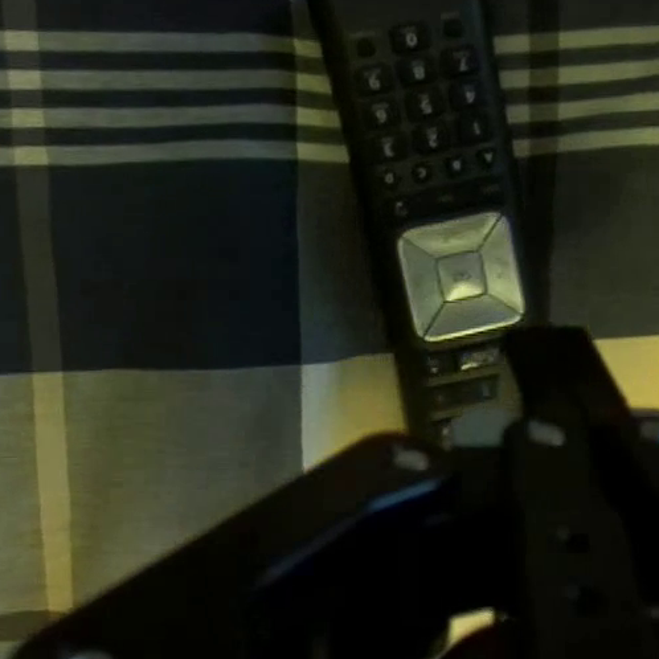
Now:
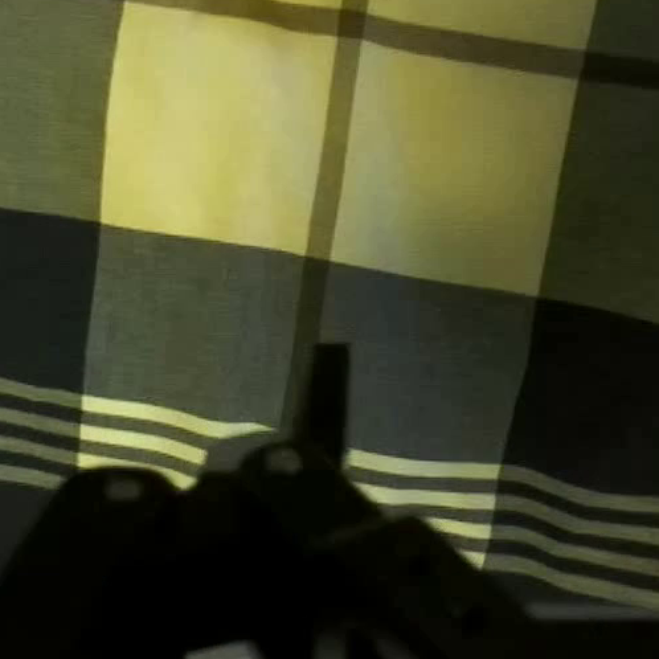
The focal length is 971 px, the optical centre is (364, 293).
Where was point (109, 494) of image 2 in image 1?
on the gripper
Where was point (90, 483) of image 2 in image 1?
on the gripper
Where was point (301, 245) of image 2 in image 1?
out of view
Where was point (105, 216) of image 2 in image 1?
out of view
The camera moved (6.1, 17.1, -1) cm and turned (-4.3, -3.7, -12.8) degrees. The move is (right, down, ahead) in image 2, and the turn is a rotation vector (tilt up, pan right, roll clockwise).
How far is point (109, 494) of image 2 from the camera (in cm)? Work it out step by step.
Same point in image 1: it moves with the camera, so can't triangulate
Estimated depth ≈ 11.1 cm
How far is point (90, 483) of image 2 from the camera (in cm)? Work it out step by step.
Same point in image 1: it moves with the camera, so can't triangulate
Estimated depth ≈ 11.3 cm
